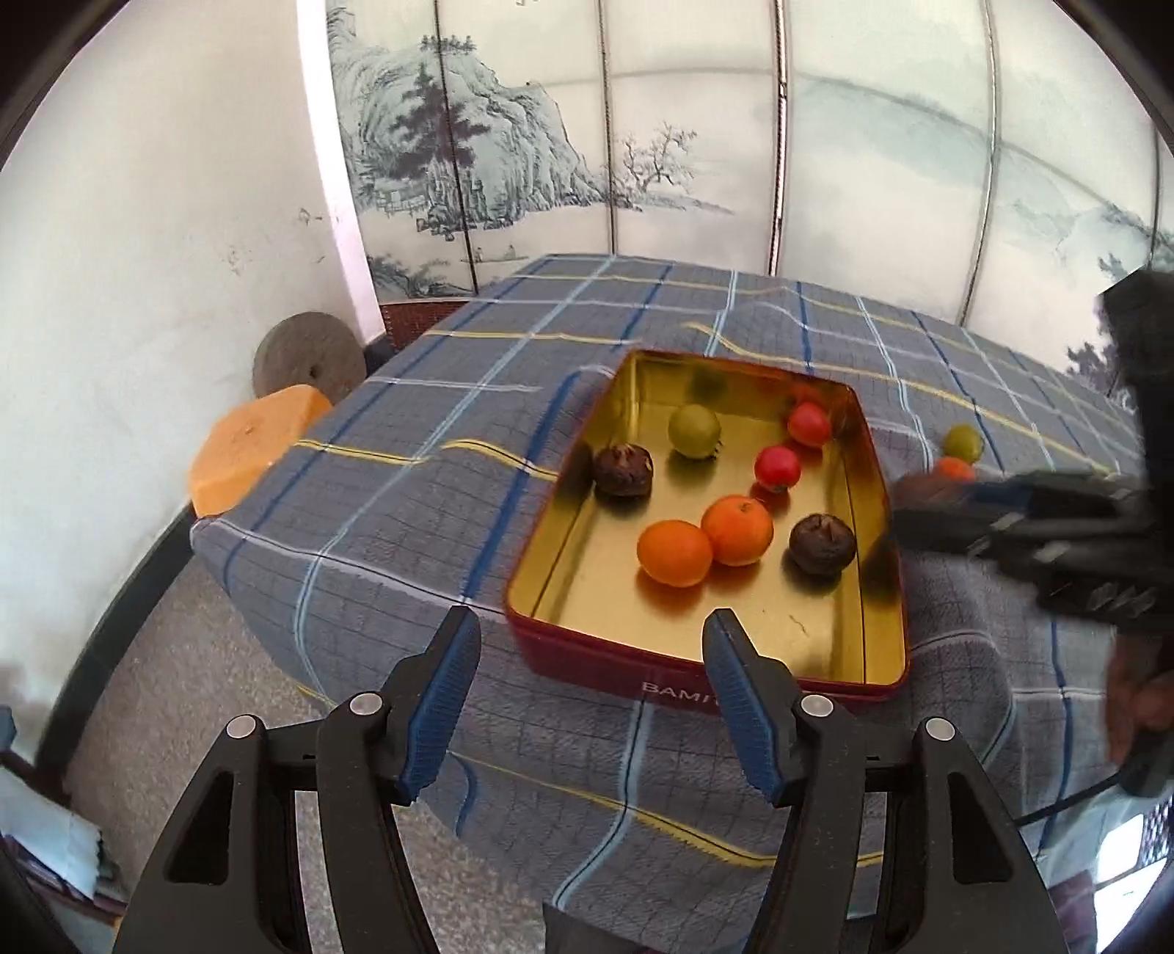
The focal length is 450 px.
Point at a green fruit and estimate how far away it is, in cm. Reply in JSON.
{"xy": [695, 428], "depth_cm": 28.9}
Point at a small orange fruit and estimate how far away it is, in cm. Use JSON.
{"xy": [739, 528], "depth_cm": 22.5}
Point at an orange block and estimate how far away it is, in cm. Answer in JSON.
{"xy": [246, 442], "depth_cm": 66.4}
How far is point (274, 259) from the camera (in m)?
1.118
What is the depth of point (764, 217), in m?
0.812
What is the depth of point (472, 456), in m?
0.293
